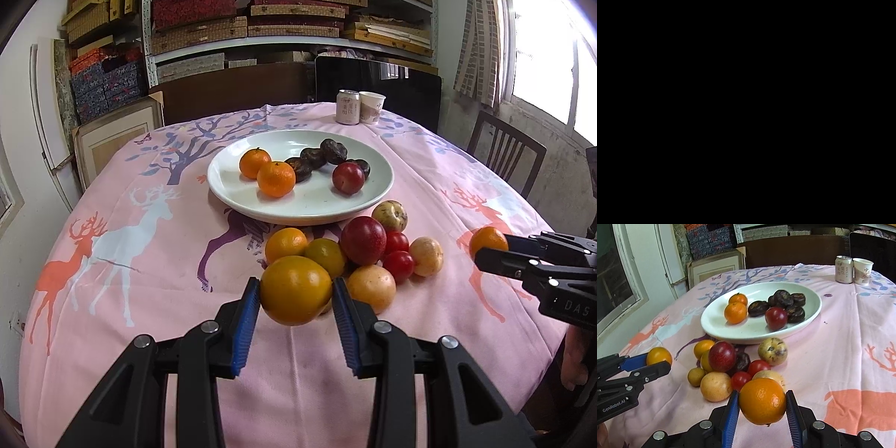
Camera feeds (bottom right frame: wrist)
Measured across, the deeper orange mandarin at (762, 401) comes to 3.3 centimetres.
